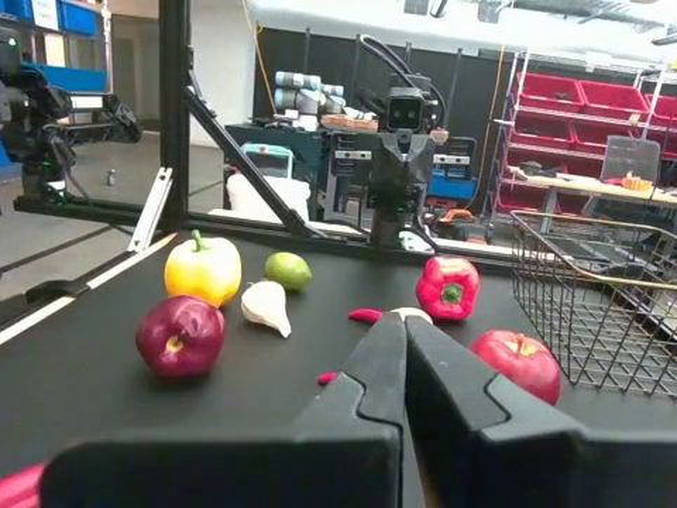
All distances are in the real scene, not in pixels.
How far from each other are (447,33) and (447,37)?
3.9cm

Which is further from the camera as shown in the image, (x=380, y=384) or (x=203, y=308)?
(x=203, y=308)

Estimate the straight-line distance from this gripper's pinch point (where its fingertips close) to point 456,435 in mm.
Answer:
44

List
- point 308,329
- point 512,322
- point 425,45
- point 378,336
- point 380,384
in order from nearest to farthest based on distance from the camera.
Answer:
1. point 380,384
2. point 378,336
3. point 308,329
4. point 512,322
5. point 425,45

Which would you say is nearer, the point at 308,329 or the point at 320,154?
the point at 308,329

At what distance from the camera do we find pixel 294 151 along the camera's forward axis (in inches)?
122.95

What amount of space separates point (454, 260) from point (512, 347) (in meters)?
0.228

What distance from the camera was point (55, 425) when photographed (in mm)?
340

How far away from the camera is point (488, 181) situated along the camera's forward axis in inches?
183.36

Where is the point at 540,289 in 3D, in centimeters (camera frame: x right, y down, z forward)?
(32.0, 5.6, 70.7)

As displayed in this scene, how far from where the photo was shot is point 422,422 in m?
0.083

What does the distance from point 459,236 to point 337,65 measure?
308.5cm

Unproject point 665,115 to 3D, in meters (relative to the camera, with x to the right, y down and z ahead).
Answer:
(2.928, -1.248, 3.942)

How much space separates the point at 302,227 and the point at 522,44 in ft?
14.943

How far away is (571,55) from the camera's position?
4393 millimetres

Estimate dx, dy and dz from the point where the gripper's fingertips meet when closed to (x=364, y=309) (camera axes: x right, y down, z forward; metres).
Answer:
(0.016, 0.048, 0.443)

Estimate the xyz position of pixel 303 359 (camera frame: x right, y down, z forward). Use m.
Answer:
(-0.033, 0.103, 0.455)

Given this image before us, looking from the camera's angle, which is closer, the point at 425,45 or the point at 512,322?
the point at 512,322

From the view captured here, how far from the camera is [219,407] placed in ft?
1.231

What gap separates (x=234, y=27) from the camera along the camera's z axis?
5014 mm

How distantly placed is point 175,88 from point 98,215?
0.276 metres

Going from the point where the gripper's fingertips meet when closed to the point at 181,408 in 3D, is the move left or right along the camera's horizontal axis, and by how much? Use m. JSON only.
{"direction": "left", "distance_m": 0.140}

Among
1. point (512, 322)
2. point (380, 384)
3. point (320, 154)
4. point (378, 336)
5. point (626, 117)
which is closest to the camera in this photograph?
point (380, 384)

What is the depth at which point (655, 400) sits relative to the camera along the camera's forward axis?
0.437 metres

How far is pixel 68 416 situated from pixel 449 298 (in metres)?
0.390

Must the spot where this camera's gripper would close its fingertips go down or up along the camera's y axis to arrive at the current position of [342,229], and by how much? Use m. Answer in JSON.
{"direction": "up", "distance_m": 0.064}

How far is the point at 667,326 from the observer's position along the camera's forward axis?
565mm
